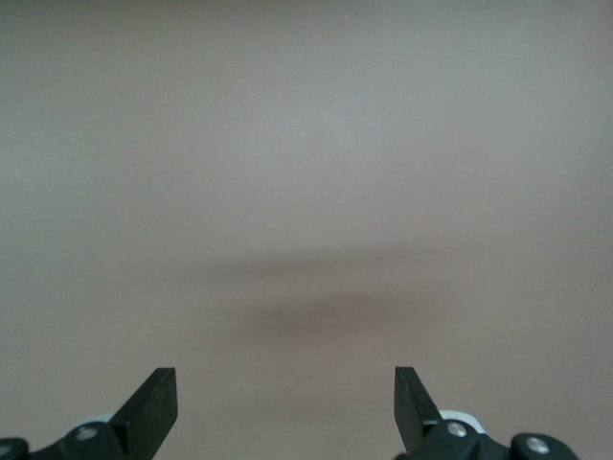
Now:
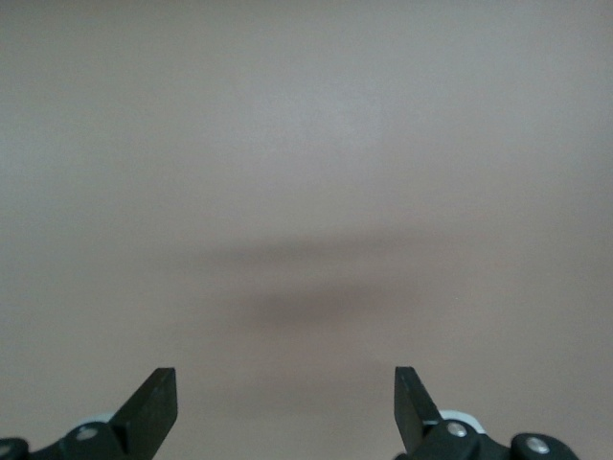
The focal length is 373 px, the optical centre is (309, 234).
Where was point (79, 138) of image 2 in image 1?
[92, 150]
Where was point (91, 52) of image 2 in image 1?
[106, 69]
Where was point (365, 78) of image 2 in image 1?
[366, 96]
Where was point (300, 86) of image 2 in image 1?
[304, 103]
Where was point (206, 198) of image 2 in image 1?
[212, 209]
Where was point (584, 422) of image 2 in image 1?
[582, 432]
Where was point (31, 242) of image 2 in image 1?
[42, 250]
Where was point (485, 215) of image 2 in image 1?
[482, 227]
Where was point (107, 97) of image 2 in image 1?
[120, 112]
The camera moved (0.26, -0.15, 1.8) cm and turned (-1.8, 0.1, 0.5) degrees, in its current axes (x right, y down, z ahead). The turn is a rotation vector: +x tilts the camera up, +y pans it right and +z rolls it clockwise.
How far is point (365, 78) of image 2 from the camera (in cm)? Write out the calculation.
Same point in image 1: (366, 96)
Lens distortion: small
Corrected for the turn = (366, 96) rotated by (1.8, -0.1, -0.5) degrees = (365, 82)
Disparity in y = 82 − 78 = 4 px, too small to triangulate
Depth by eye ≈ 49.9 cm
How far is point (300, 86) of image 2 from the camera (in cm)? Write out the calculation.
Same point in image 1: (304, 103)
Lens distortion: small
Corrected for the turn = (304, 103) rotated by (1.8, -0.1, -0.5) degrees = (302, 90)
Disparity in y = 90 − 86 = 4 px, too small to triangulate
Depth by eye ≈ 50.2 cm
